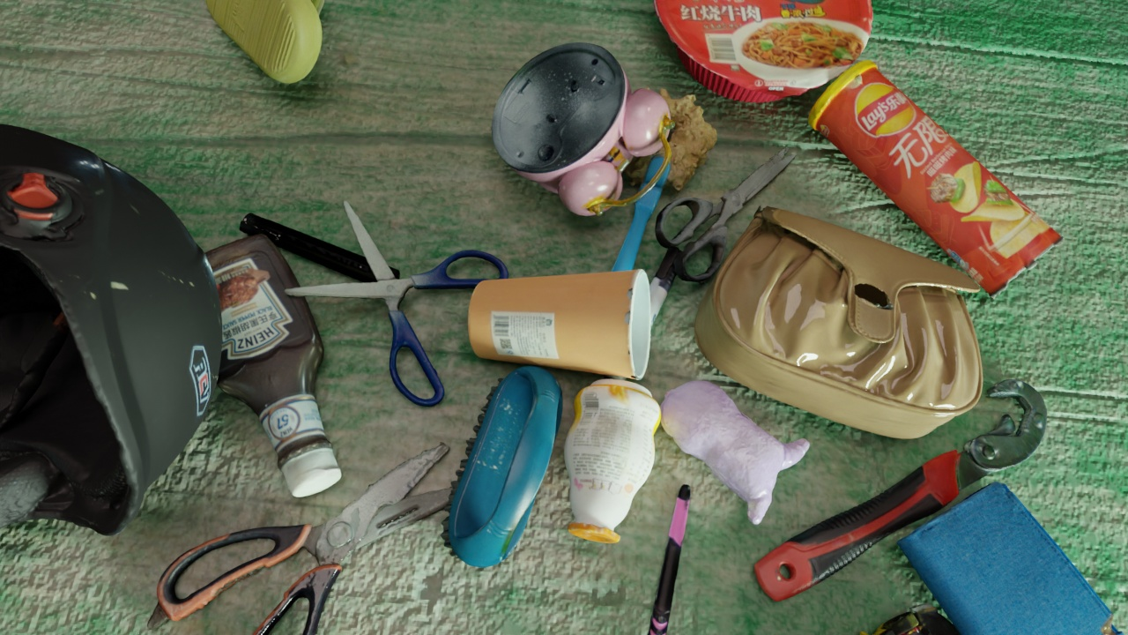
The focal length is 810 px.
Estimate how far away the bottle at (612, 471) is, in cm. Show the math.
Edge pixels: (619, 380), (596, 542)
Physical size across the view ≈ 11.4 cm
Size in pixels = √((619 - 596)² + (542 - 380)²) = 164 px
Depth = focal length · physical size / size in pixels = 810 · 11.4 / 164 = 56.3 cm
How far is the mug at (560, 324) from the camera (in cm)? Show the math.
Edge pixels: (467, 324), (652, 324)
Physical size across the view ≈ 13.4 cm
Size in pixels = 652 - 467 = 185 px
Depth = focal length · physical size / size in pixels = 810 · 13.4 / 185 = 58.7 cm
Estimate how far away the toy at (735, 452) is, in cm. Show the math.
Edge pixels: (660, 404), (776, 480)
Physical size across the view ≈ 10.1 cm
Size in pixels = √((776 - 660)² + (480 - 404)²) = 139 px
Depth = focal length · physical size / size in pixels = 810 · 10.1 / 139 = 58.9 cm
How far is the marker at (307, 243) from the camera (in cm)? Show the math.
Edge pixels: (239, 222), (373, 274)
Physical size across the view ≈ 11.3 cm
Size in pixels = √((373 - 239)² + (274 - 222)²) = 144 px
Depth = focal length · physical size / size in pixels = 810 · 11.3 / 144 = 63.6 cm
